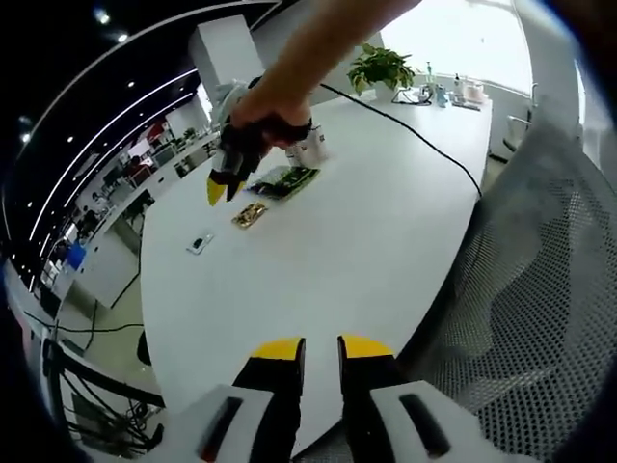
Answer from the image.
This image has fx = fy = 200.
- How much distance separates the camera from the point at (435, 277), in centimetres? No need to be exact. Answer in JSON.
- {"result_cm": 19}
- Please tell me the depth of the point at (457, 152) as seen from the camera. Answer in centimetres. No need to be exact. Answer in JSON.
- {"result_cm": 35}
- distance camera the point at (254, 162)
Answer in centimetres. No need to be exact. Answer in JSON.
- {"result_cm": 28}
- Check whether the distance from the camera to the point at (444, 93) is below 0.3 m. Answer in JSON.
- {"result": false}
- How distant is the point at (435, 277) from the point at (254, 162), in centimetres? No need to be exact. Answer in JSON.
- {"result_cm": 28}
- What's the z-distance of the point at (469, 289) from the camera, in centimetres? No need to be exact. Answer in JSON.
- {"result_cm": 17}
